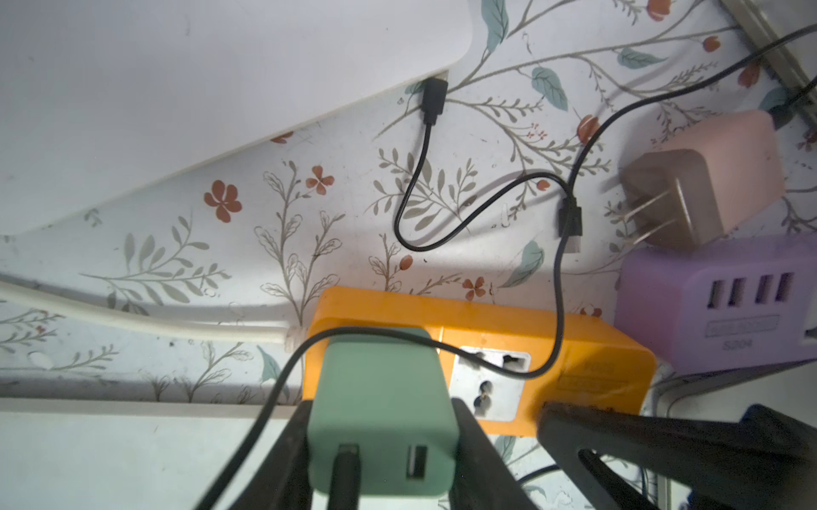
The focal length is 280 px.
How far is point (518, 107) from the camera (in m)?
0.123
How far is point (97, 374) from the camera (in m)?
0.144
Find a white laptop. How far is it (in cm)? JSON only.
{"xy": [140, 87], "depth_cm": 10.3}
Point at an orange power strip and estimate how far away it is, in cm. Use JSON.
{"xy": [602, 370], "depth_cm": 11.9}
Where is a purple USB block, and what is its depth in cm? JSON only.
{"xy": [719, 307], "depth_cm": 12.1}
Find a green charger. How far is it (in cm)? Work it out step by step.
Pixel: (381, 406)
Opposite edges: (311, 413), (455, 418)
Apparent span = √((455 − 311)² + (418 − 413)²) = 144 px
Real span ≈ 3.8 cm
Distance from the camera = focal length × real span / apparent span = 280 × 3.8 / 144 = 7.4 cm
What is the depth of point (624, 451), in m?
0.103
